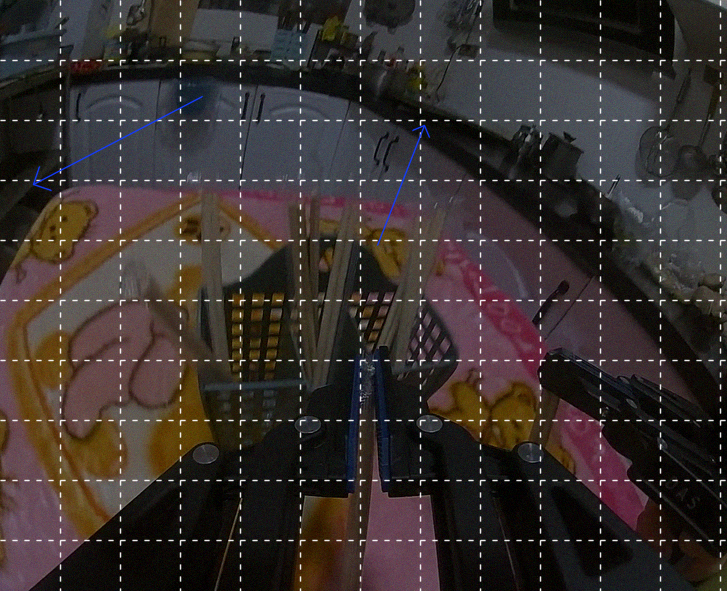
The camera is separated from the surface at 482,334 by 448 millimeters.
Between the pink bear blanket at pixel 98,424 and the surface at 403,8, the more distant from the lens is the surface at 403,8.
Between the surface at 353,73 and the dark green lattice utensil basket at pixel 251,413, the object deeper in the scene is the surface at 353,73.
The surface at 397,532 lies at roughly 214 millimeters from the camera.
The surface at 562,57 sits 838 millimeters from the camera.
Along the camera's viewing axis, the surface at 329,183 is 1465 millimeters out.
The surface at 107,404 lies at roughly 210 millimeters from the camera.
